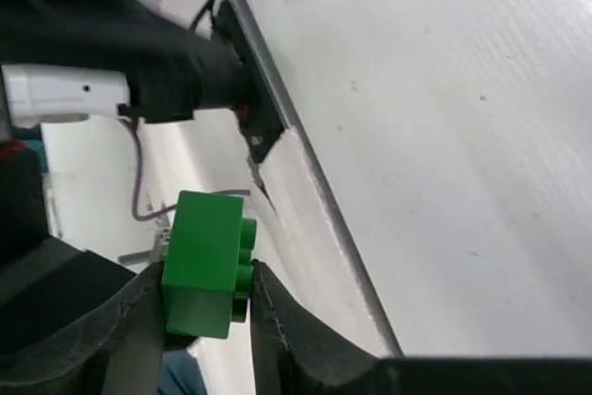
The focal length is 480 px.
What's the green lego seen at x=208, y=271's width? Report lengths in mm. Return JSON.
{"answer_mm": 24}
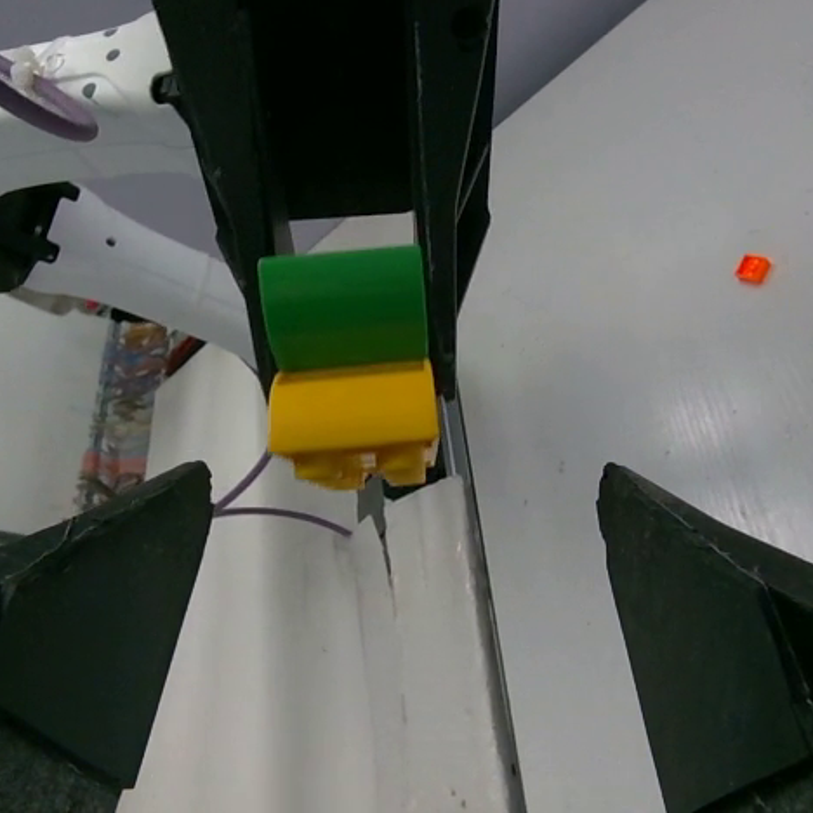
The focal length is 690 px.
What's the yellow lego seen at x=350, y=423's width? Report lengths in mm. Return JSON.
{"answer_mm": 31}
